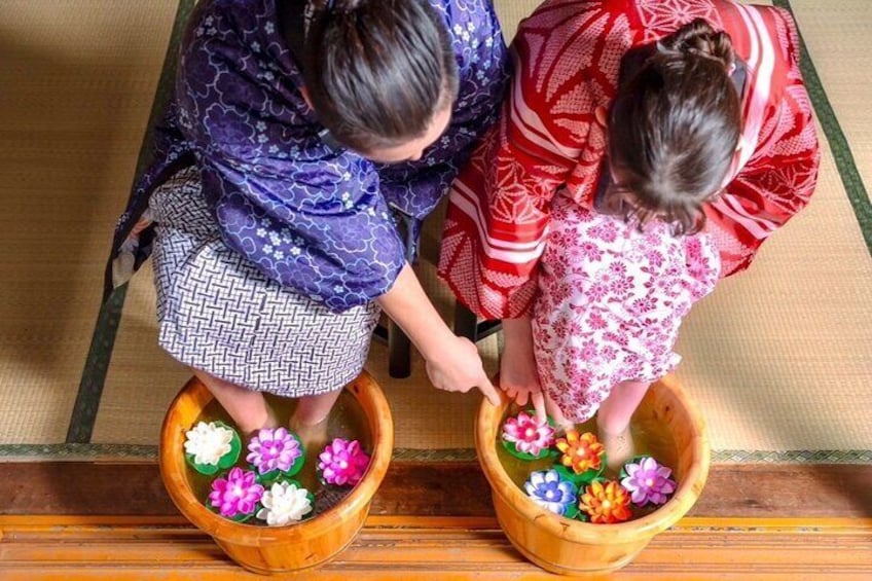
Query: Work out how far the pink lotus candle @ (274, 450) is from the camera's viewpoint.
Result: The depth is 253 cm.
Query: How long would a straight line from the point at (145, 328) to the point at (522, 350) be?
Result: The distance is about 85 cm.
Query: I'd like to know the distance between the pink lotus candle @ (274, 450) and the purple lotus candle @ (648, 481).
Result: They're about 68 cm apart.
Query: is the purple lotus candle @ (648, 481) closer than 500 cm to the camera
Result: yes
Query: Could you work out the distance between the point at (621, 312) and the wooden tub rim @ (263, 531)?
Result: 69 cm or so.
Query: Between the wooden tub rim @ (263, 531) and the point at (145, 328), which is further from where the shot was taken?
Result: The point at (145, 328), it's more distant.
Query: Find which of the point at (717, 392) and the point at (621, 312) lies farther from the camera.
Result: It would be the point at (717, 392).
Query: If I'm looking through this camera, how far away is the point at (522, 350)?
Result: I'd say 243 cm.
